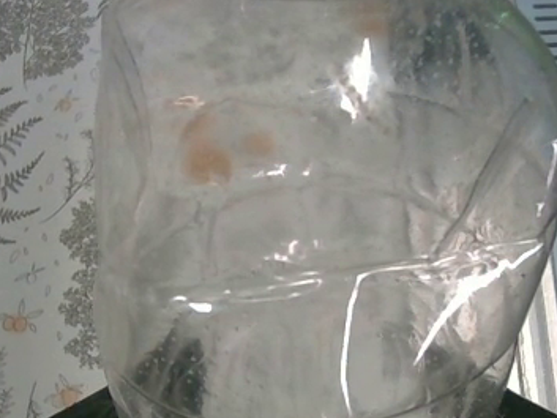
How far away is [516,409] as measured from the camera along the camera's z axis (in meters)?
0.10

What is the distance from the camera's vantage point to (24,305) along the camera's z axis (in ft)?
1.35

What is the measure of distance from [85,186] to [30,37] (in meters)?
0.14

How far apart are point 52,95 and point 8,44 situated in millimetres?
62

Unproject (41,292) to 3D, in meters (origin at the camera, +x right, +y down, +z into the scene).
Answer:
(-0.157, 0.056, 0.414)

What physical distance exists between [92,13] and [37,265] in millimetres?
205

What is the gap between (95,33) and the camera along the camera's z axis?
1.617 feet

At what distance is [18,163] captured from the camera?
0.45 m

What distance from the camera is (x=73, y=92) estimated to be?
47.4 cm

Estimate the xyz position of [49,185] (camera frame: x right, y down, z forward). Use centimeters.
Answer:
(-16.0, -1.6, 44.5)

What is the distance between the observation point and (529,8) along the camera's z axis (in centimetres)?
46.6

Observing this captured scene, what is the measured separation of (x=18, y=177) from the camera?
0.45 metres

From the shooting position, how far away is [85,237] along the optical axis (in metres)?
0.43

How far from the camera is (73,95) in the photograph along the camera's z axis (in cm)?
47.3

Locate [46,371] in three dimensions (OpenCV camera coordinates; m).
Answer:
(-0.148, 0.104, 0.392)
